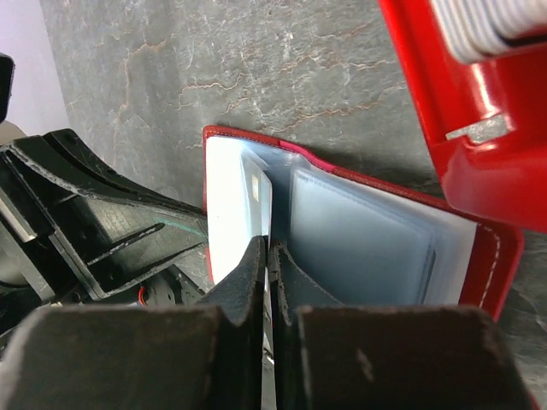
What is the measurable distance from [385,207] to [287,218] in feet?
0.164

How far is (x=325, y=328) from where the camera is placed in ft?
0.109

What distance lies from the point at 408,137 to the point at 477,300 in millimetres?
53

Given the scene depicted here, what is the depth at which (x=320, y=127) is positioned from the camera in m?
0.134

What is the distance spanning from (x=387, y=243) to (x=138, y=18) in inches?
9.00

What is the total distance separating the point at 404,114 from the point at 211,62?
114mm

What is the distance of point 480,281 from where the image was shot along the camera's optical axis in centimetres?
9.4

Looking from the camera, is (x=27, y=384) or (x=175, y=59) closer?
(x=27, y=384)

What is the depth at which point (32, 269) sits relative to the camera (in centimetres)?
18.1

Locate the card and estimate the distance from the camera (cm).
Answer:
[259,201], 16.5 cm

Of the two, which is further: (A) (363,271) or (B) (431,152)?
(A) (363,271)

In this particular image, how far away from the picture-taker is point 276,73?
0.145 m

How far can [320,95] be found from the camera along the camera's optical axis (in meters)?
0.130

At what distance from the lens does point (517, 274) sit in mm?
94

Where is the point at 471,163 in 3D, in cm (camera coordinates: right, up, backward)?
(3.1, 0.7, -5.2)

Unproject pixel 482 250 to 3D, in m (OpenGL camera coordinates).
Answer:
(0.058, -0.012, -0.092)

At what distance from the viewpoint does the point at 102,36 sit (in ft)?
0.957
